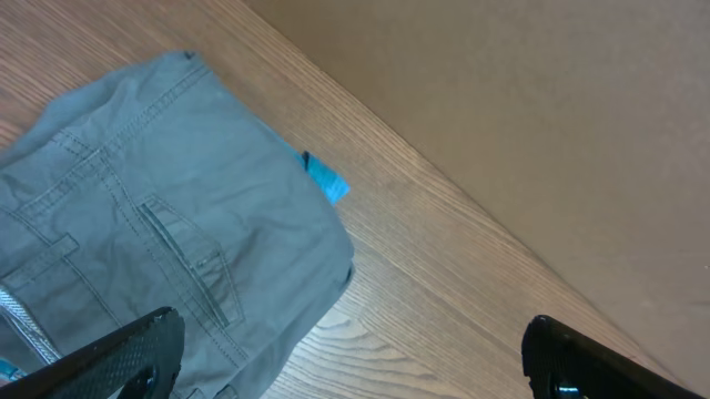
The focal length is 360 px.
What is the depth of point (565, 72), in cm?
33.0
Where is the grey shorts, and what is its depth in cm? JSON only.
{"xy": [166, 211], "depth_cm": 29.3}
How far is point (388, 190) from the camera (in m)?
0.49
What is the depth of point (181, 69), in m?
0.31
